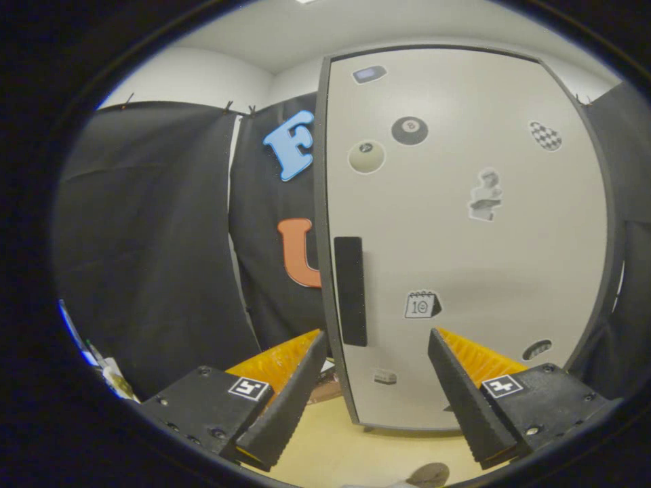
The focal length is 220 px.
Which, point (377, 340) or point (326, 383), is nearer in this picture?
point (377, 340)

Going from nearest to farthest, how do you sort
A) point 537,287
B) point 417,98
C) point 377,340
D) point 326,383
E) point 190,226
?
point 537,287
point 417,98
point 377,340
point 326,383
point 190,226

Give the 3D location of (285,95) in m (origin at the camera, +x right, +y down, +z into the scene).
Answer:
(-0.297, -0.983, 0.975)

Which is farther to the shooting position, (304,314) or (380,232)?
(304,314)

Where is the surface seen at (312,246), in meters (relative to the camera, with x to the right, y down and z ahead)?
(-0.053, 0.010, 0.858)

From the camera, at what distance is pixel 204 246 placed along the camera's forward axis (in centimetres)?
90.0

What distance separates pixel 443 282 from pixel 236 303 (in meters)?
0.990

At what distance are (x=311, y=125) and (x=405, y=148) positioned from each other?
0.849 meters

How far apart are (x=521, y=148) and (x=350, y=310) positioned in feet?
1.041

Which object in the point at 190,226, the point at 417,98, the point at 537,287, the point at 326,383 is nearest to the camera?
the point at 537,287

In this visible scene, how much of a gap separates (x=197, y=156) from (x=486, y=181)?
3.793 ft

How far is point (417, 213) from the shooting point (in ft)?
0.723

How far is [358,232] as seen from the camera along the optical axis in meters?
0.256

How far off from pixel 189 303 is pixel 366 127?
1012 millimetres

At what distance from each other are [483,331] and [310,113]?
1.113m

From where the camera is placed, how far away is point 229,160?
0.998 metres

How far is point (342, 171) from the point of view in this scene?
10.10 inches

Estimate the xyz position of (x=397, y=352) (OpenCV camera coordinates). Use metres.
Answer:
(0.090, 0.172, 0.252)

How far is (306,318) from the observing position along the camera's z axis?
865mm

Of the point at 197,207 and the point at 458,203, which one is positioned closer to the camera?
the point at 458,203

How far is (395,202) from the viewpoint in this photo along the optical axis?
231 mm

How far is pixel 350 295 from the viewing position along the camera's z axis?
10.50 inches

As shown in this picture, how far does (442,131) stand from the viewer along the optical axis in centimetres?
19.1
